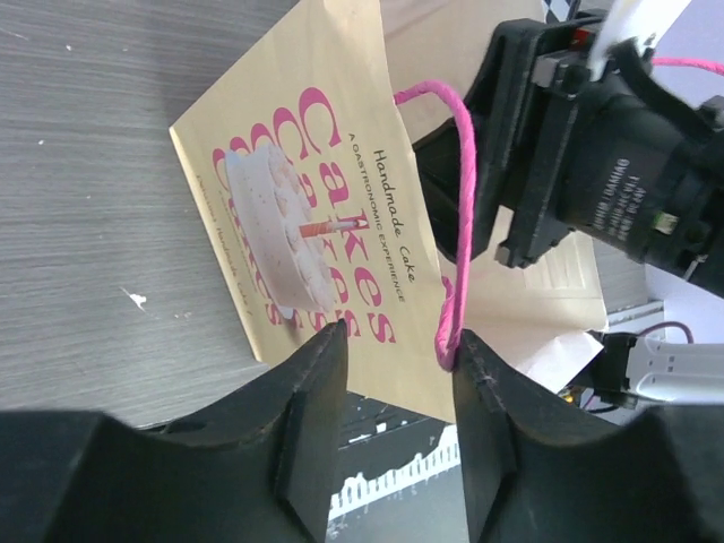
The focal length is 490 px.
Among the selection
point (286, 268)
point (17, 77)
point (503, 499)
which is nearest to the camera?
point (503, 499)

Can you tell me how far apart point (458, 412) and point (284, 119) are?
0.627 feet

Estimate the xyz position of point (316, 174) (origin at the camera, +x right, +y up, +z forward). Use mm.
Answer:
(-23, 50, 255)

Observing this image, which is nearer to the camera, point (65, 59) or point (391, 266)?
point (391, 266)

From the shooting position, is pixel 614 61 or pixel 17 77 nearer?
pixel 614 61

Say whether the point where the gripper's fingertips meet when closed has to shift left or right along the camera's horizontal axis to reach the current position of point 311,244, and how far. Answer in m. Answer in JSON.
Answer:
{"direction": "left", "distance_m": 0.040}

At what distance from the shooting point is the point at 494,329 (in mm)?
322

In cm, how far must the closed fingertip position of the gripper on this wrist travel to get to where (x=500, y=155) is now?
8.1

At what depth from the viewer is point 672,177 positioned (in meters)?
0.156

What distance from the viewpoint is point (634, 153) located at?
0.163 m

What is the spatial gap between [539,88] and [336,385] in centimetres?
12.3

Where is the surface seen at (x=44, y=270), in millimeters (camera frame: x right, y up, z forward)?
(-223, 0, 365)

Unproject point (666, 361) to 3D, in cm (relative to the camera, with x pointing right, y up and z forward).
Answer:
(32.6, -9.6, 49.2)

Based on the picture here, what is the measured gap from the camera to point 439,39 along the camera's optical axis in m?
0.297

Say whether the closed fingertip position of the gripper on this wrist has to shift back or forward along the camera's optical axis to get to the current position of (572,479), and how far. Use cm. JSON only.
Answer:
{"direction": "back", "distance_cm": 10.1}

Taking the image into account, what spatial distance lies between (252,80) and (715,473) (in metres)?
0.279

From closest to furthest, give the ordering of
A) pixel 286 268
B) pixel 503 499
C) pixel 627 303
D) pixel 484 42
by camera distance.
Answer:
1. pixel 503 499
2. pixel 484 42
3. pixel 286 268
4. pixel 627 303

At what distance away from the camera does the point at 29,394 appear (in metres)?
0.360

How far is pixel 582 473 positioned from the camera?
0.046 meters

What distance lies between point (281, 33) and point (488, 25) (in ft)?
0.392

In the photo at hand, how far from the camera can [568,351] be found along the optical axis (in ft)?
0.910

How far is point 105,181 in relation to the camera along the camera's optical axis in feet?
1.261

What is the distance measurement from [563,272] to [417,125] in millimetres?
124

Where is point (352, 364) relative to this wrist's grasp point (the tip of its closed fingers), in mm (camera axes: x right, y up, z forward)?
(-16, -39, 154)

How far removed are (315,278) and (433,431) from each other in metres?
0.322

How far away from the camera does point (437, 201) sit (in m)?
0.232
